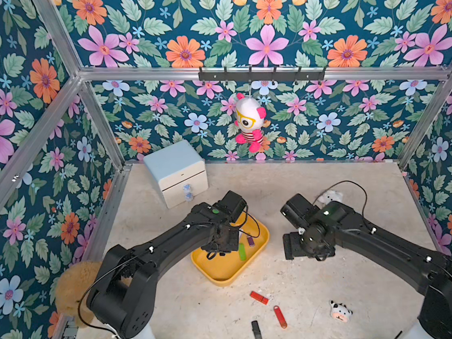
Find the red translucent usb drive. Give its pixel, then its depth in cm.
(281, 317), 84.4 cm
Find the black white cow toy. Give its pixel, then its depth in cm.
(340, 311), 82.9 cm
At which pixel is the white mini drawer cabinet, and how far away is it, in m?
(175, 166), 1.002 m
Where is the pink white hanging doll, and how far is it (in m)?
(251, 121), 0.990 m
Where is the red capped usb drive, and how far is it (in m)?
(265, 301), 0.872 m
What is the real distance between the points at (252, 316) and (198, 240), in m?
0.381
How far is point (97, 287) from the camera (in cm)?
48.0
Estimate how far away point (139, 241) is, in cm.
101.4
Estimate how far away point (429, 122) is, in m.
1.090
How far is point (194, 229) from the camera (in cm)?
58.9
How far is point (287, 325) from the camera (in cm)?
83.0
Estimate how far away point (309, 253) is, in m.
0.743
